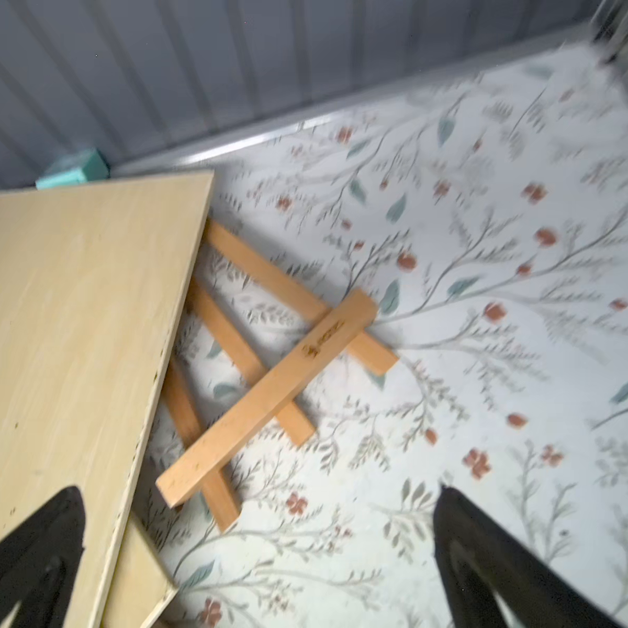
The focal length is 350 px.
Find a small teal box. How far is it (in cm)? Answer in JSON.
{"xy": [73, 169], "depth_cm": 39.4}
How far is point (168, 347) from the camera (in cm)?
26.3
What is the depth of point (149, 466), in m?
0.294
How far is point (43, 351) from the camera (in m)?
0.293
